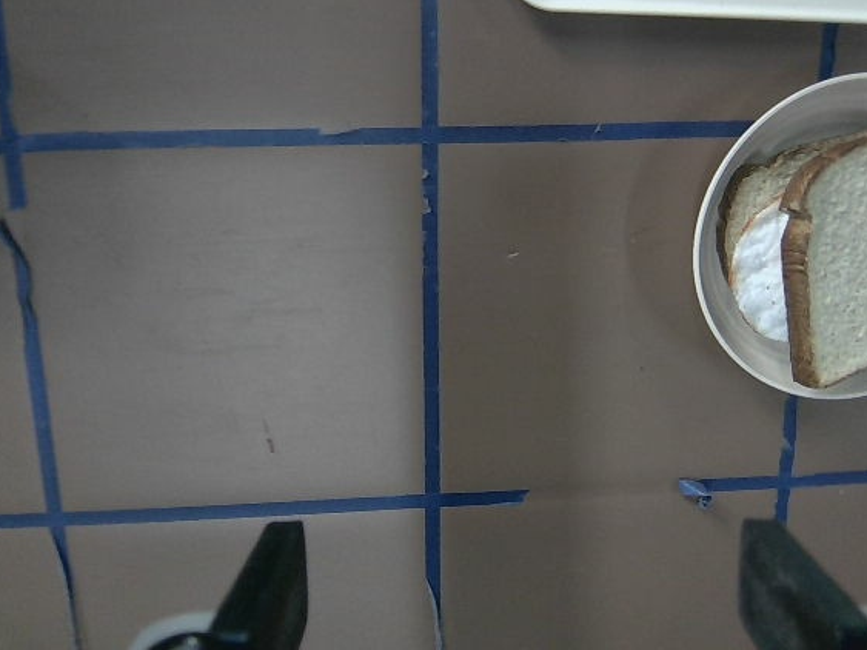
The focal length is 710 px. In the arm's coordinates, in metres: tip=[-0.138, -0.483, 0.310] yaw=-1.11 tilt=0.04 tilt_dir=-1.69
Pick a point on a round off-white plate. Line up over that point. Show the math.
Round off-white plate: at (860, 102)
Spot straight below the gripper: (468, 312)
Error right in the picture ≈ 0.233 m
Error up in the picture ≈ 0.123 m
Picture right, in the arm's axes = (cos(yaw), sin(yaw)) = (cos(-1.11), sin(-1.11)) = (0.445, -0.896)
Picture up, in the arm's axes = (-sin(yaw), cos(yaw)) = (0.896, 0.445)
Move = error right × picture right + error up × picture up = 0.233 × (0.445, -0.896) + 0.123 × (0.896, 0.445) = (0.214, -0.154) m
Goal = tip + move = (-0.138, -0.483) + (0.214, -0.154) = (0.076, -0.637) m
Distance to move = √(0.214² + (-0.154)²) = 0.264 m
Lined up already (within 0.02 m)? 0.264 ≥ 0.02, so no
